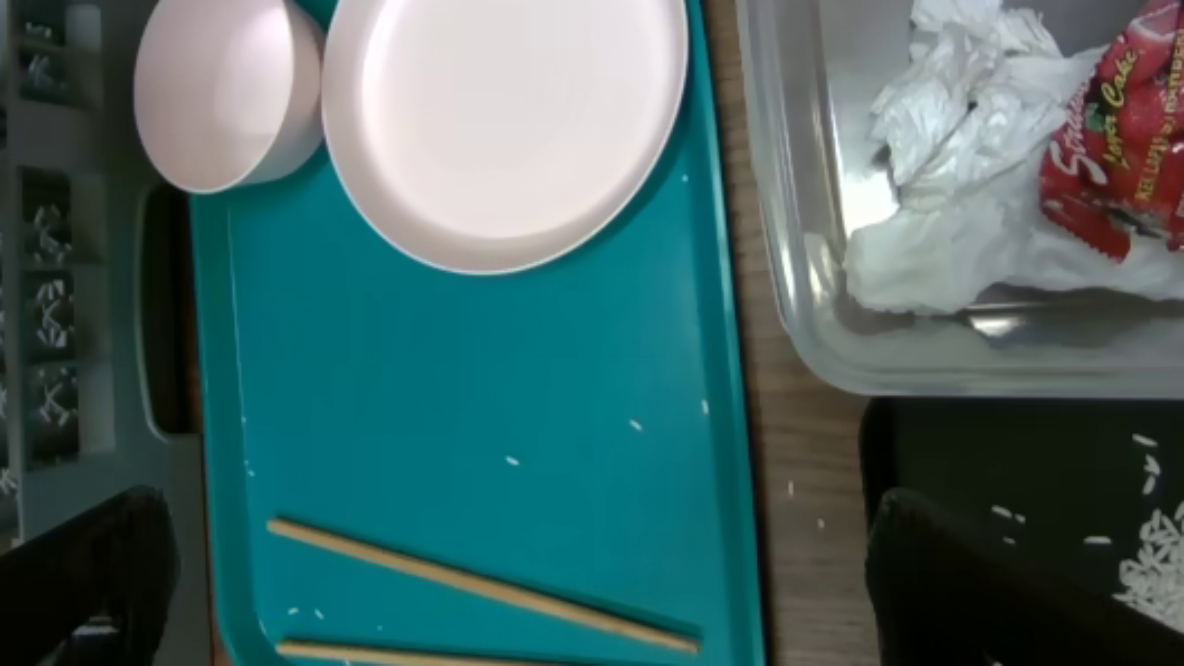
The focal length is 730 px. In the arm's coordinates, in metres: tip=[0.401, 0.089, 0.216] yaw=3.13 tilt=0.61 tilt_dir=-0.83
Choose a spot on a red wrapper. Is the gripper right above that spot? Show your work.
Red wrapper: at (1151, 128)
Where the gripper would land: (755, 350)
Error right in the image ≈ 0.115 m
Error up in the image ≈ 0.075 m
Image right, in the arm's axes = (cos(yaw), sin(yaw)) = (cos(3.13), sin(3.13)) = (-1.000, 0.012)
Image up, in the arm's axes = (-sin(yaw), cos(yaw)) = (-0.012, -1.000)
Move = error right · image right + error up · image up = 0.115 · (-1.000, 0.012) + 0.075 · (-0.012, -1.000) = (-0.116, -0.074) m
Goal = tip + move = (0.401, 0.089) + (-0.116, -0.074) = (0.285, 0.015) m
Distance to move = √((-0.116)² + (-0.074)²) = 0.138 m
Lined up (within 0.02 m)? 0.138 ≥ 0.02, so no
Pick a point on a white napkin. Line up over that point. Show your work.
White napkin: at (950, 108)
Where the gripper would land: (755, 350)
Error right in the image ≈ 0.063 m
Error up in the image ≈ 0.081 m
Image right, in the arm's axes = (cos(yaw), sin(yaw)) = (cos(3.13), sin(3.13)) = (-1.000, 0.012)
Image up, in the arm's axes = (-sin(yaw), cos(yaw)) = (-0.012, -1.000)
Move = error right · image right + error up · image up = 0.063 · (-1.000, 0.012) + 0.081 · (-0.012, -1.000) = (-0.064, -0.080) m
Goal = tip + move = (0.401, 0.089) + (-0.064, -0.080) = (0.337, 0.009) m
Distance to move = √((-0.064)² + (-0.080)²) = 0.102 m
Already lined up (within 0.02 m)? 0.102 ≥ 0.02, so no
